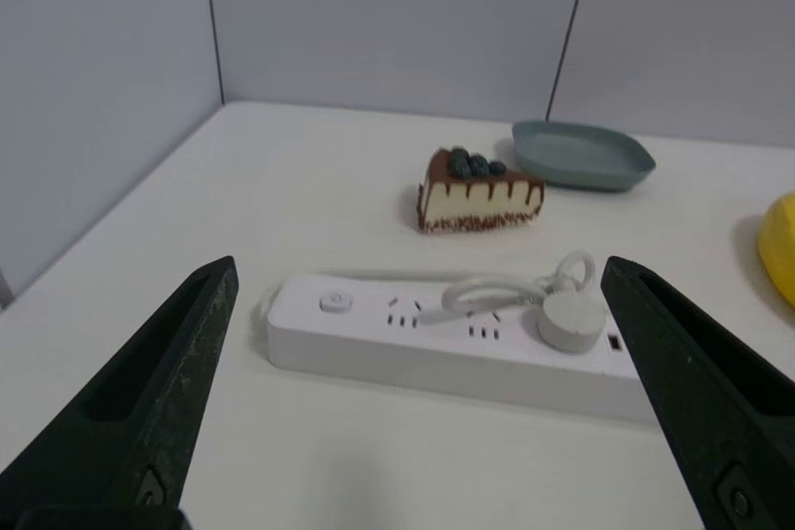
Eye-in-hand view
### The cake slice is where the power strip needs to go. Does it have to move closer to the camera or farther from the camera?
farther

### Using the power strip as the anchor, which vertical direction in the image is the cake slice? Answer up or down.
up

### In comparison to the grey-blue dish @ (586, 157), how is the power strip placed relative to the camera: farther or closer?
closer

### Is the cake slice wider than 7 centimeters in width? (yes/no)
no

